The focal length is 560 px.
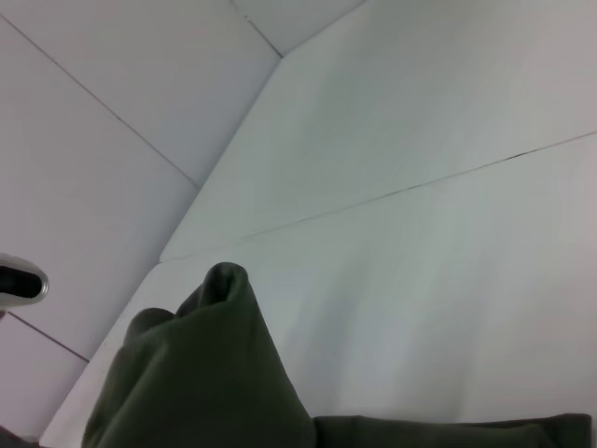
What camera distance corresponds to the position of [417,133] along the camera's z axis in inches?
25.37

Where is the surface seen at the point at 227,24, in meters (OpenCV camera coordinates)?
(-0.171, -0.448, 1.265)

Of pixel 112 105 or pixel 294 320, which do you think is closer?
pixel 294 320

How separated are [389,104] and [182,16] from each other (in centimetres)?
64.5

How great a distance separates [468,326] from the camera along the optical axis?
0.404m

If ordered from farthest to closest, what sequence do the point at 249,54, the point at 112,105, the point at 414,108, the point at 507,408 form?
1. the point at 249,54
2. the point at 112,105
3. the point at 414,108
4. the point at 507,408

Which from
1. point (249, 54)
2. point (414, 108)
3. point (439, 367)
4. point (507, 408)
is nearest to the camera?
point (507, 408)

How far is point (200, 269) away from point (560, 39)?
1.818ft

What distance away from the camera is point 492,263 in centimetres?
42.9

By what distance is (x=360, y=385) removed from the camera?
440 millimetres

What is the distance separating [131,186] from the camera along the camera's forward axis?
3.479 feet

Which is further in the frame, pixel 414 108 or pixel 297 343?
pixel 414 108

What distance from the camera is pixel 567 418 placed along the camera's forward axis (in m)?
0.310

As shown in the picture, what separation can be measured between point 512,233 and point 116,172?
802 mm

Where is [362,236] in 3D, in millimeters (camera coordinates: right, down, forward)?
(60, 11, 582)

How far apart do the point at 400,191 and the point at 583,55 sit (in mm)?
206

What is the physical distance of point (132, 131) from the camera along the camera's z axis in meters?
1.086

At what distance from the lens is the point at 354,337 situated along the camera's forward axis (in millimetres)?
485

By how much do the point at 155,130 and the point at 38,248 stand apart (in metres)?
0.324

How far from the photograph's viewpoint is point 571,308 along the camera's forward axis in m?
0.357

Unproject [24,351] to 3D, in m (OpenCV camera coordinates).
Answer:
(-0.434, 0.195, 0.887)

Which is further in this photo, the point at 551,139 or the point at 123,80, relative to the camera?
the point at 123,80

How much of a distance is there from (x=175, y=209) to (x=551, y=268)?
0.840 metres
